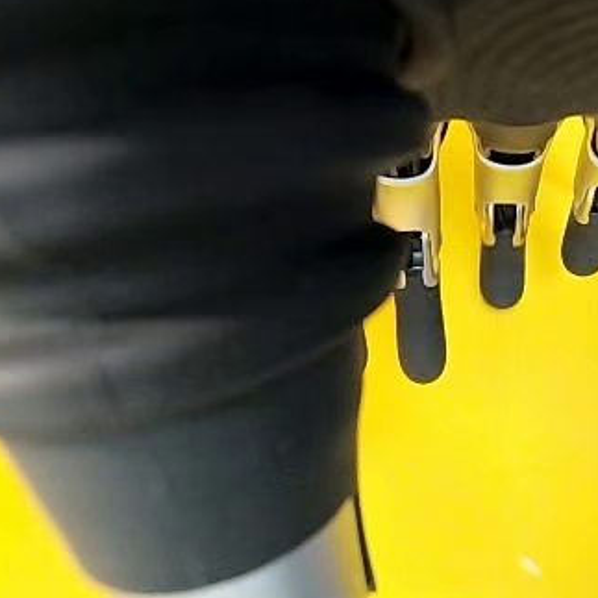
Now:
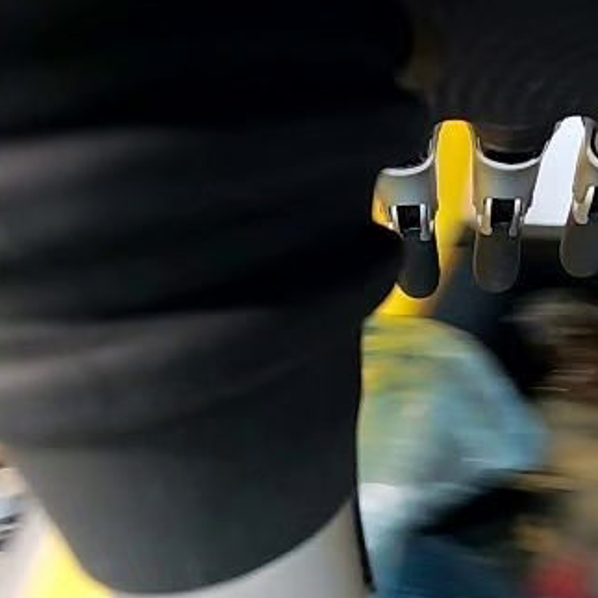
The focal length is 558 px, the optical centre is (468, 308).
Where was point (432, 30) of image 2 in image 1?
on the gripper
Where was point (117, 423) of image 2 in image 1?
on the gripper
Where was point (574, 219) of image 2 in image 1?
on the gripper
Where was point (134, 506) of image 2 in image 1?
on the gripper
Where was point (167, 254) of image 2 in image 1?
on the gripper
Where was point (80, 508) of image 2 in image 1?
on the gripper
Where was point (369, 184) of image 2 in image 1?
on the gripper
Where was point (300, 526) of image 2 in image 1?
on the gripper
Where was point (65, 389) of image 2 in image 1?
on the gripper
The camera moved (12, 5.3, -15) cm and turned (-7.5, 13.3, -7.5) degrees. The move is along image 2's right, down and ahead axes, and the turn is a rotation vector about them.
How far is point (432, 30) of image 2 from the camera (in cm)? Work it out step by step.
Match in image 1: it moves with the camera, so can't triangulate
Estimated depth ~ 6.1 cm
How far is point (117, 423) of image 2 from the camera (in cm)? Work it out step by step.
Match in image 1: it moves with the camera, so can't triangulate
Estimated depth ~ 5.2 cm
